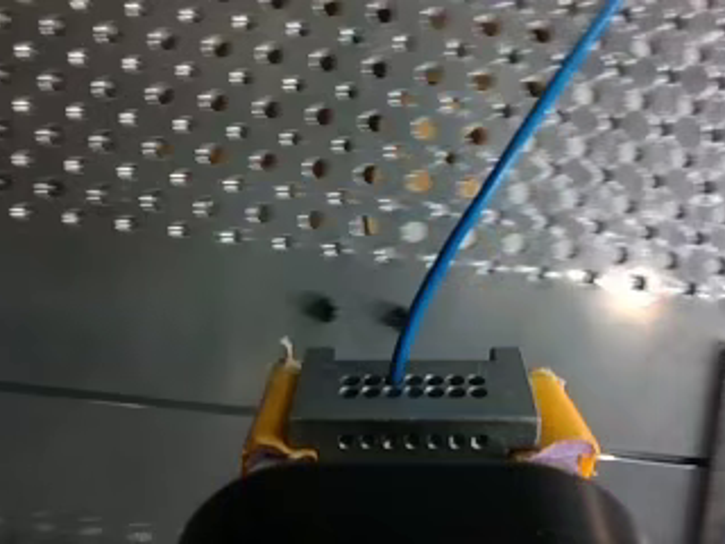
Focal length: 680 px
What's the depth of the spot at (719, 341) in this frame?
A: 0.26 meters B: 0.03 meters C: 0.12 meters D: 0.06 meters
A: 0.26 meters
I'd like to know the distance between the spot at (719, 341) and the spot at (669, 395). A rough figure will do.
0.03 meters
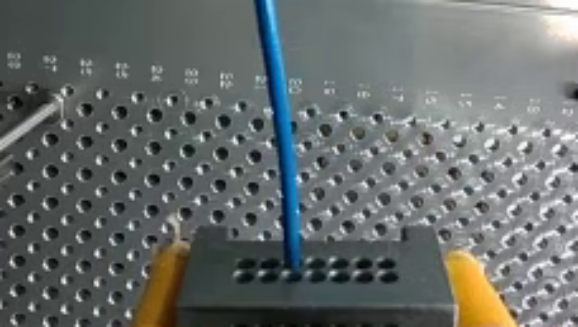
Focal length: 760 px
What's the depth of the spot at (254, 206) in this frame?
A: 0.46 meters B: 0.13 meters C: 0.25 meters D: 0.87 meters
A: 0.46 meters
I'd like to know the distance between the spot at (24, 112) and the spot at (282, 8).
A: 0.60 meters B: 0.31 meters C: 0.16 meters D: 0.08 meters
C: 0.16 meters
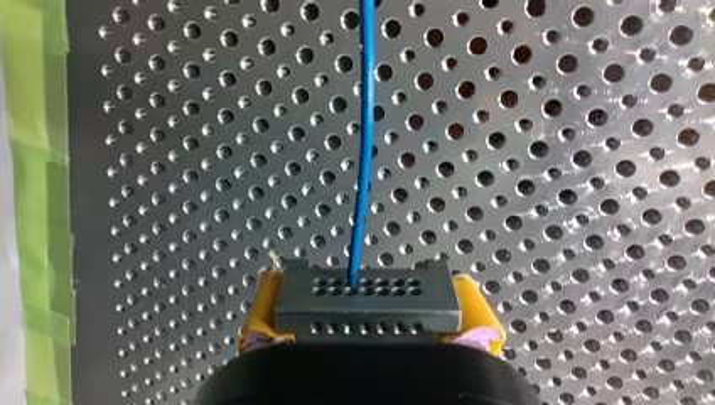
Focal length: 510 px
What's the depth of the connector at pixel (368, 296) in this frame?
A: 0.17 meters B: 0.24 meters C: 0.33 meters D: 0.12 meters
D: 0.12 meters
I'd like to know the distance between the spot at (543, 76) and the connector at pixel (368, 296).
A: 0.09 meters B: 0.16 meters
B: 0.16 meters
